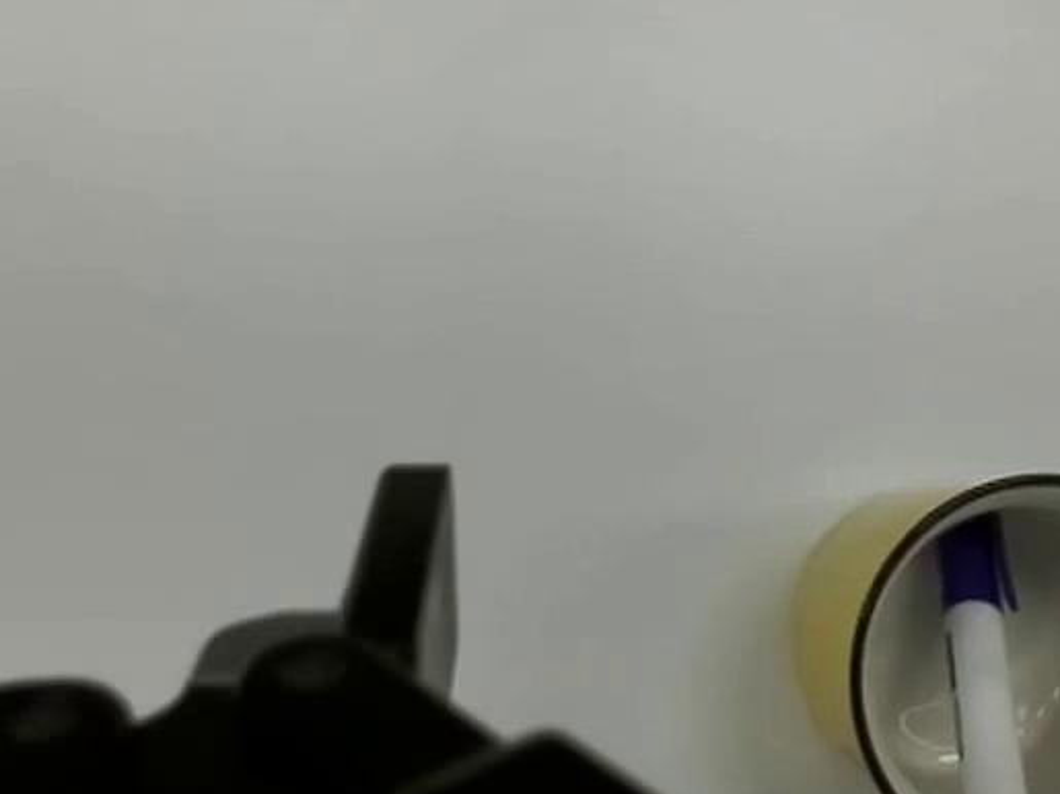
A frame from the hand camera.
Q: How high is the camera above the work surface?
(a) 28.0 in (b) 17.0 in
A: (b) 17.0 in
